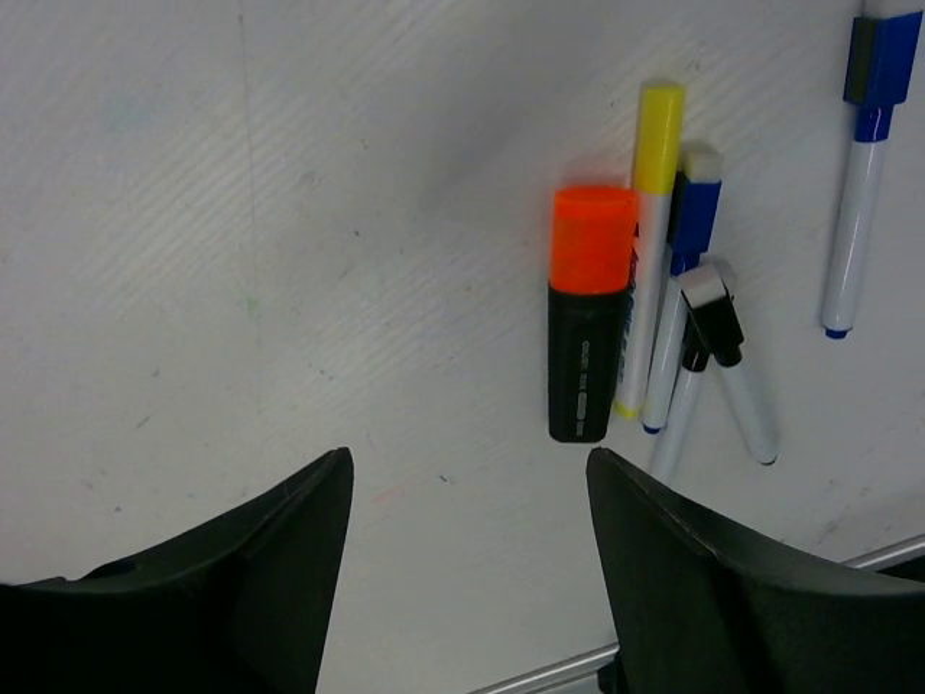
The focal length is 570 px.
real distance the chunky orange cap at x=596, y=217 to the white pen at x=698, y=184 ... 3.3cm
the chunky orange cap at x=596, y=217 width across ... 2.6cm
sensor-to-chunky orange cap at x=596, y=217 distance ... 18.0cm
